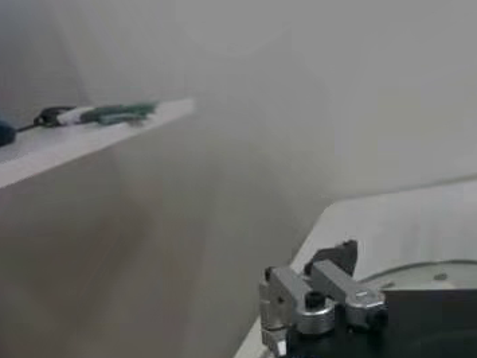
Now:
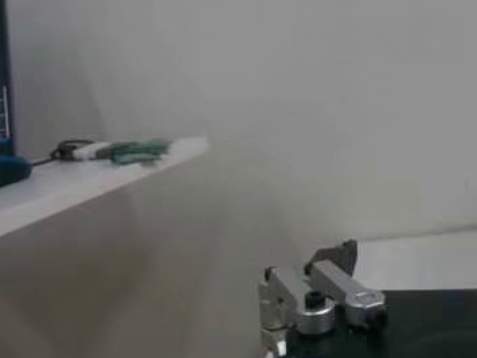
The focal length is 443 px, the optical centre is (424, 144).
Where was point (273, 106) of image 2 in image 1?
[258, 66]
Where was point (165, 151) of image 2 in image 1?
[152, 111]
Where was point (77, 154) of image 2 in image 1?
[61, 119]
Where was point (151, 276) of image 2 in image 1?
[147, 241]
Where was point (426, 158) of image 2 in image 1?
[415, 111]
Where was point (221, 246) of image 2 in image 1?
[215, 209]
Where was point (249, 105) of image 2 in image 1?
[233, 65]
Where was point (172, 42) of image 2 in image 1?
[150, 2]
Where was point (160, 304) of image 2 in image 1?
[159, 268]
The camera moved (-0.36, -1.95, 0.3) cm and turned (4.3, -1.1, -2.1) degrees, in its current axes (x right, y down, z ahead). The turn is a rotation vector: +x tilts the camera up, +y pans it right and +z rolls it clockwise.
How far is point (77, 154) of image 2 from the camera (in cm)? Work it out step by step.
In image 1: (61, 119)
Lens distortion: too large to triangulate
Estimated depth ≈ 53.5 cm
